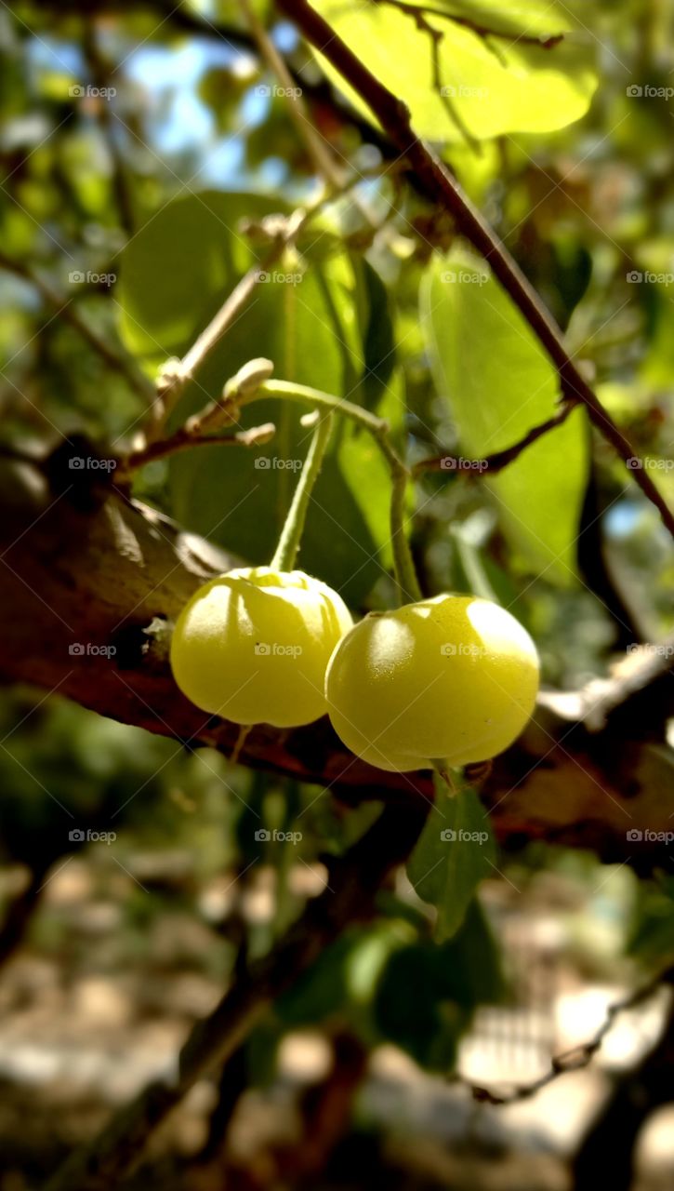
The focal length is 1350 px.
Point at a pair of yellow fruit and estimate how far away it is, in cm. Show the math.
Location: (360, 667)
Edges: (174, 635), (535, 696)
Size in pixels = sqrt((535 - 174)**2 + (696 - 635)**2) = 366 px
Physical size ~ 3.2 cm
Distance = focal length * physical size / size in pixels = 1350 * 3.2 / 366 = 11.8 cm
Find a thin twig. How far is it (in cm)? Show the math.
Location: (389, 454)
Edges: (308, 385), (419, 596)
Size in pixels = sqrt((419 - 308)**2 + (596 - 385)**2) = 238 px
Physical size ~ 2.3 cm
Distance = focal length * physical size / size in pixels = 1350 * 2.3 / 238 = 13.0 cm
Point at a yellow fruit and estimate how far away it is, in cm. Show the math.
Location: (432, 683)
Edges: (327, 706), (537, 659)
Size in pixels = sqrt((537 - 327)**2 + (706 - 659)**2) = 215 px
Physical size ~ 1.8 cm
Distance = focal length * physical size / size in pixels = 1350 * 1.8 / 215 = 11.3 cm
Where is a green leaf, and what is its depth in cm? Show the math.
Location: (304, 350)
Edges: (193, 196), (361, 600)
Size in pixels = sqrt((361 - 193)**2 + (600 - 196)**2) = 438 px
Physical size ~ 5.2 cm
Distance = focal length * physical size / size in pixels = 1350 * 5.2 / 438 = 16.0 cm
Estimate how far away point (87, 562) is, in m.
0.126
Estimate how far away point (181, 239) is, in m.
0.169
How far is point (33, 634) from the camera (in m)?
0.126
